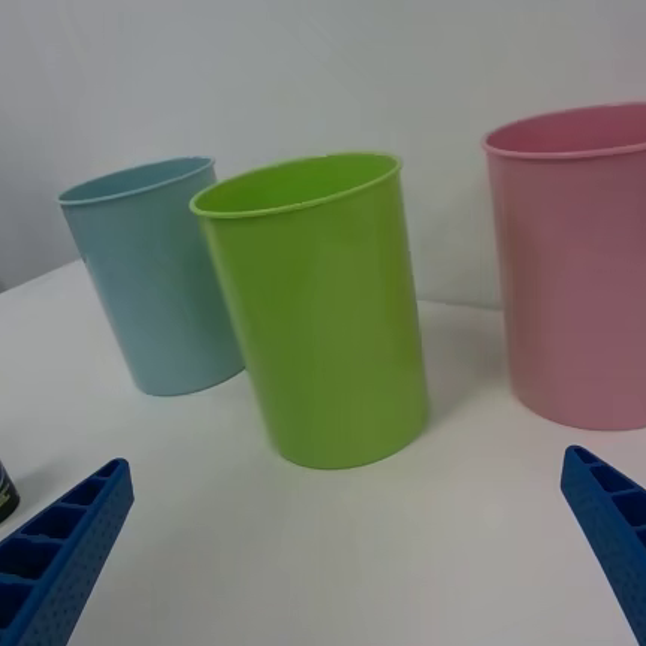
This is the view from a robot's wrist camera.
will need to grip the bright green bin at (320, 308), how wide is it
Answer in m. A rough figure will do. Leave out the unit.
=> 0.14
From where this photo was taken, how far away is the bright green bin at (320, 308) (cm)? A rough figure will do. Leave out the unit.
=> 40
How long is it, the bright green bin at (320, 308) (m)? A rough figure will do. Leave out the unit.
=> 0.26
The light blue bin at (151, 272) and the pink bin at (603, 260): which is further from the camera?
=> light blue bin
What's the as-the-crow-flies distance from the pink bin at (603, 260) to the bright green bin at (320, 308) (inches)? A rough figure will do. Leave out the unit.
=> 7
